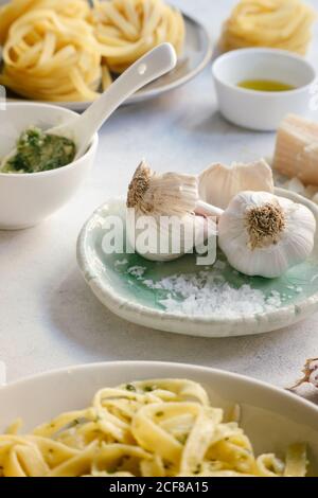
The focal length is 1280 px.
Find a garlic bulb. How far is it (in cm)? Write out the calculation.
Position in the image: (164, 215)
Opposite edges: (141, 162), (207, 263)
Size in pixels = sqrt((207 - 141)**2 + (263 - 162)**2) = 121 px
Real size ~ 6.5 cm
Depth = focal length * real size / size in pixels = 1280 * 6.5 / 121 = 68.8 cm
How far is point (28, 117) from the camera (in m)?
0.784
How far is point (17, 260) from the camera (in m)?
0.738
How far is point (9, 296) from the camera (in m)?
0.708
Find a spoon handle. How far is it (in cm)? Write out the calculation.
Position in the image: (123, 91)
Opposite edges: (75, 137), (172, 46)
Size in pixels = sqrt((172 - 75)**2 + (137 - 46)**2) = 133 px
Real size ~ 7.8 cm
Depth = focal length * real size / size in pixels = 1280 * 7.8 / 133 = 75.1 cm
